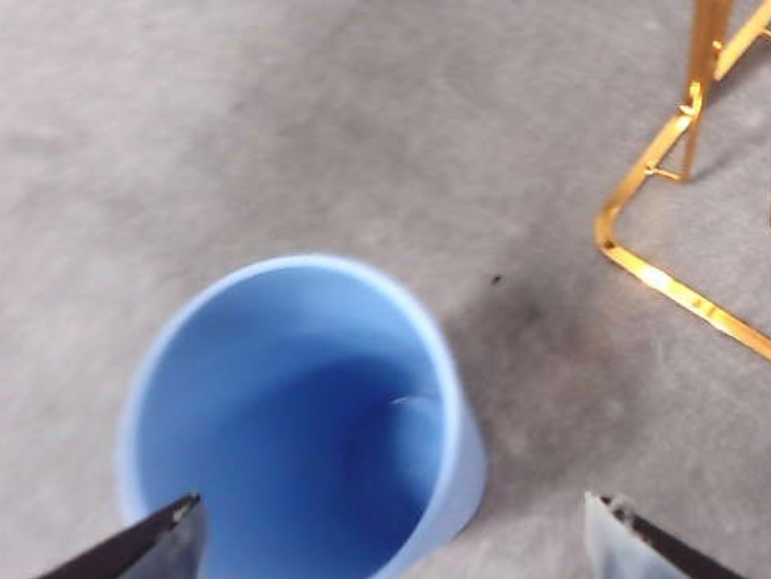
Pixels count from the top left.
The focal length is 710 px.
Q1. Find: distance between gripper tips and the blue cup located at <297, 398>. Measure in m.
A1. 0.113 m

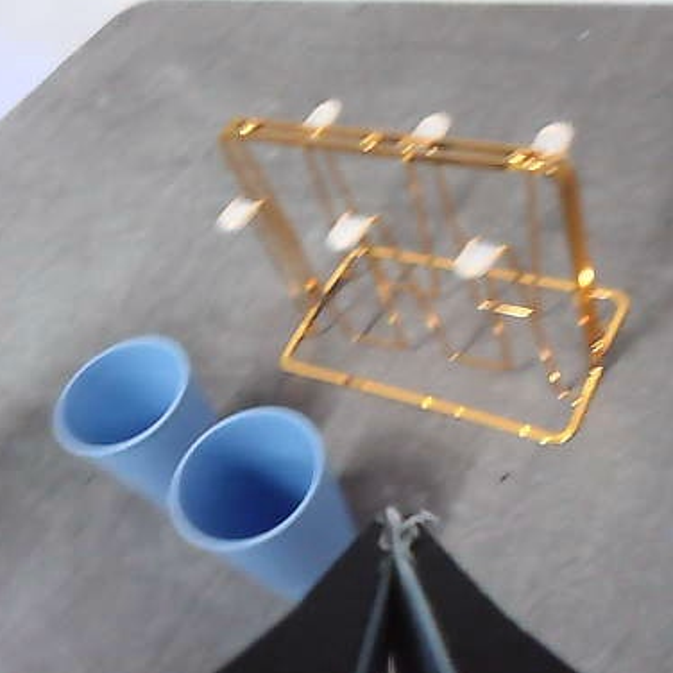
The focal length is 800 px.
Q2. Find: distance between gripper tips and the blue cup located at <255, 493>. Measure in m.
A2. 0.364 m

